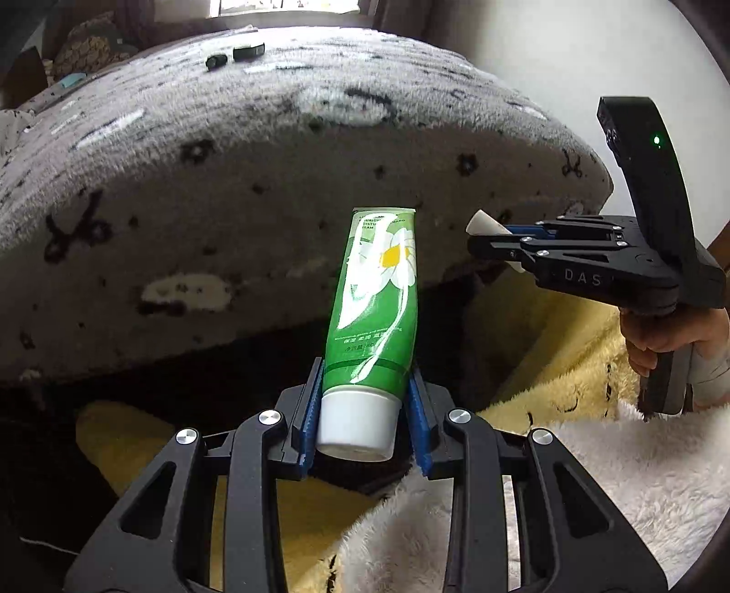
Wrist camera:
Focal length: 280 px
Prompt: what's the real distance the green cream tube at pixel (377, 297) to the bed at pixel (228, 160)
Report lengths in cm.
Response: 15.5

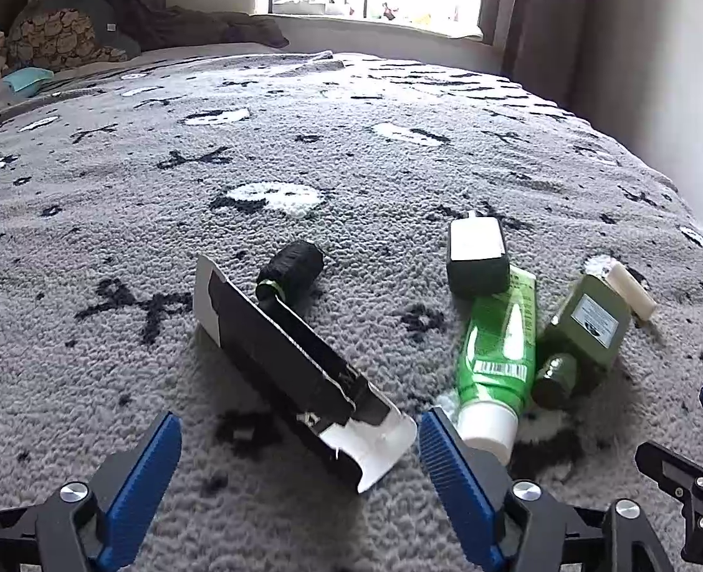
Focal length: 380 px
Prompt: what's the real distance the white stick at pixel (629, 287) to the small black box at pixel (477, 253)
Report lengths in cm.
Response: 15.7

